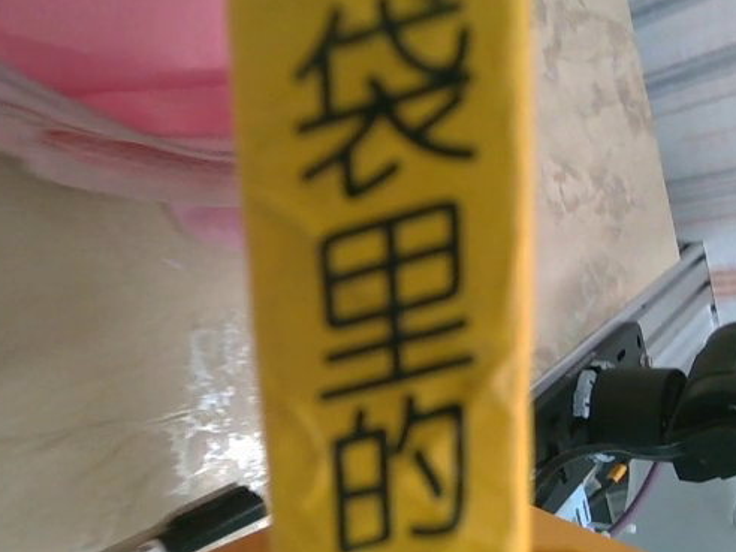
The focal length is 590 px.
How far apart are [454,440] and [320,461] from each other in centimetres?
1.1

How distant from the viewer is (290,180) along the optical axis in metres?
0.044

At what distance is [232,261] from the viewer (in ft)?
0.794

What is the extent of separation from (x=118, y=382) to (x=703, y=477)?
0.315m

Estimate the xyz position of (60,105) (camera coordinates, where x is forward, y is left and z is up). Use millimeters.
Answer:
(205, 104, 58)

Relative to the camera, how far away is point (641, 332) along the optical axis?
0.480 m

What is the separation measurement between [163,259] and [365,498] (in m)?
0.194

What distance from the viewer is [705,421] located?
310 millimetres

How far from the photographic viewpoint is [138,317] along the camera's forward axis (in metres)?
0.215

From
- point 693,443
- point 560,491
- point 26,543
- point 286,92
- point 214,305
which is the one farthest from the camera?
point 560,491

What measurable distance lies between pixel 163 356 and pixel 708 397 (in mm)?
280

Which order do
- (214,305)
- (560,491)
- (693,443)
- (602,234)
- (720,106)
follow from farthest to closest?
(720,106), (602,234), (560,491), (693,443), (214,305)

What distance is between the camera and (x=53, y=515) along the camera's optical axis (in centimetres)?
18.9

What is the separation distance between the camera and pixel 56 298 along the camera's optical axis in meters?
0.198

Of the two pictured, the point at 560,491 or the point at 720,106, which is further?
the point at 720,106

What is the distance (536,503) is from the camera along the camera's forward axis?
1.173 feet

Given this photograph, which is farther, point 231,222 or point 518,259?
point 231,222

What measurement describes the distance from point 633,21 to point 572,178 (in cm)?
28.0

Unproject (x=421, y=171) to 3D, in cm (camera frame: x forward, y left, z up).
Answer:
(4.4, -0.4, 0.8)

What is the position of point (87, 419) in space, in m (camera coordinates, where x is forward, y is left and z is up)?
(0.199, 0.094, -0.049)

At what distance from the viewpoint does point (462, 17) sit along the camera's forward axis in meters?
0.042

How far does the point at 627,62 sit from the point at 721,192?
0.182 metres

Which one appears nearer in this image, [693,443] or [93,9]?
[93,9]
